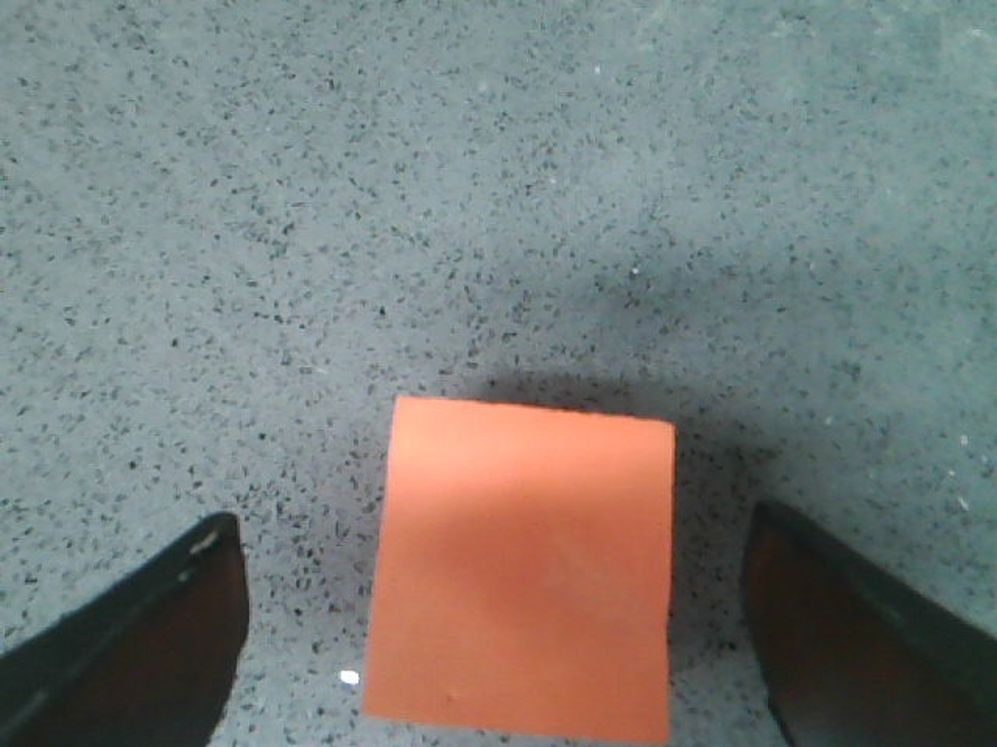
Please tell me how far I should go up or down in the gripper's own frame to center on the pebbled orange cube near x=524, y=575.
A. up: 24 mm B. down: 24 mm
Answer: B
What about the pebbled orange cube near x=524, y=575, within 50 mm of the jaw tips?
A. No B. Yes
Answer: B
